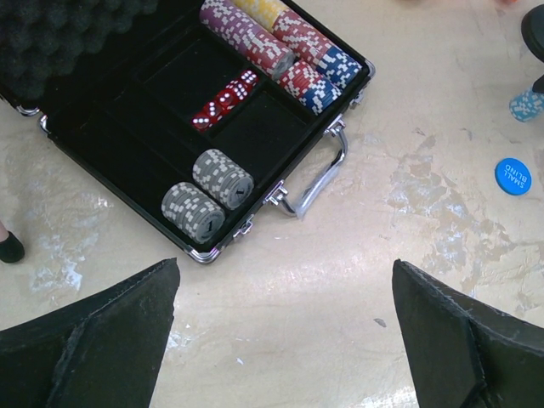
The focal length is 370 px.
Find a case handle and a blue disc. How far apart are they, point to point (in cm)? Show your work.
Case handle: pixel (295, 210), depth ≈ 38.2 cm
Blue disc: pixel (512, 176), depth ≈ 46.3 cm
Difference across the image ≈ 27.9 cm
Depth difference = 46.3 − 38.2 = 8.1 cm
Distance = √(difference across the image² + depth difference²) = √(27.9² + 8.1²) = 29.1 cm
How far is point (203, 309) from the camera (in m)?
0.349
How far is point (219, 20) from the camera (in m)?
0.392
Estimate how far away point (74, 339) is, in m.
0.078
